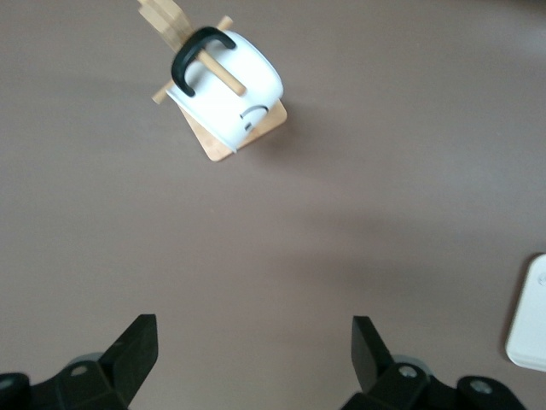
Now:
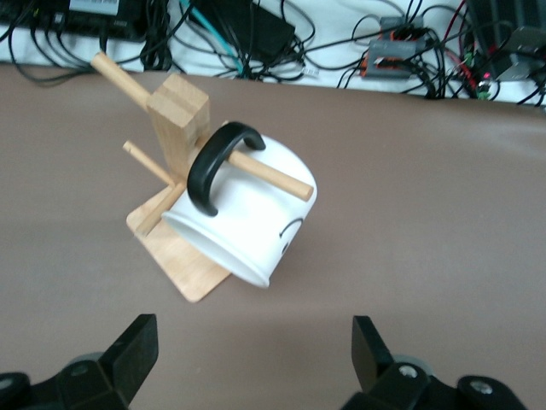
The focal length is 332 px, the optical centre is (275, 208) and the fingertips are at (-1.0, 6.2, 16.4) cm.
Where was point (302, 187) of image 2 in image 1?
[237, 85]
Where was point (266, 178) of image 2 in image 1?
[218, 75]
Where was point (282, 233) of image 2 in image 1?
[243, 116]
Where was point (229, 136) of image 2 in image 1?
[197, 39]
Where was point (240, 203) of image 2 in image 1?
[211, 89]
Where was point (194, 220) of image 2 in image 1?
[180, 98]
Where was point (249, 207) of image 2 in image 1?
[217, 92]
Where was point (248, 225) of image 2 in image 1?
[215, 107]
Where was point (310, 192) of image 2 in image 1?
[243, 90]
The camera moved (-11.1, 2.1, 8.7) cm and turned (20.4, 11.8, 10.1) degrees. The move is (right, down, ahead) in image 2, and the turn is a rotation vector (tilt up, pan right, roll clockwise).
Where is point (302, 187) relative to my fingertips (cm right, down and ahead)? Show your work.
Match in image 1: (237, 85)
Lens distortion: small
With the camera's turn undone = (237, 85) rotated by (-20.4, -11.8, -10.1) degrees = (158, 220)
Parallax in x = 158 - 302 = -144 px
Pixels from centre = 158 - 275 = -117 px
Depth = (focal length * move right - pixels from centre * move ahead) / parallax = (332 * (-11.1) - (-117) * 8.7) / (-144) = (-3685.2 - (-1017.9)) / (-144) = -2667.3 / (-144) = 18.5 cm
Right of the camera = (x - centre x) * depth / focal length = (302 - 275) * 18.5 / 332 = 1.5 cm
Down from the camera = (y - centre y) * depth / focal length = (187 - 208) * 18.5 / 332 = -1.2 cm
Offset = (right, down, depth) - fingertips = (1.5, -1.2, 18.5) - (-1.0, 6.2, 16.4) = (2.5, -7.4, 2.1) cm
Between the fingers? no
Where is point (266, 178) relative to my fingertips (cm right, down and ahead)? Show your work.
Match in image 1: (218, 75)
Lens distortion: small
With the camera's turn undone = (218, 75) rotated by (-20.4, -11.8, -10.1) degrees = (138, 213)
Parallax in x = 138 - 266 = -128 px
Pixels from centre = 138 - 275 = -137 px
Depth = (focal length * move right - pixels from centre * move ahead) / parallax = (332 * (-11.1) - (-137) * 8.7) / (-128) = (-3685.2 - (-1191.9)) / (-128) = -2493.3 / (-128) = 19.5 cm
Right of the camera = (x - centre x) * depth / focal length = (266 - 275) * 19.5 / 332 = -0.5 cm
Down from the camera = (y - centre y) * depth / focal length = (178 - 208) * 19.5 / 332 = -1.8 cm
Offset = (right, down, depth) - fingertips = (-0.5, -1.8, 19.5) - (-1.0, 6.2, 16.4) = (0.5, -8.0, 3.1) cm
Between the fingers? no
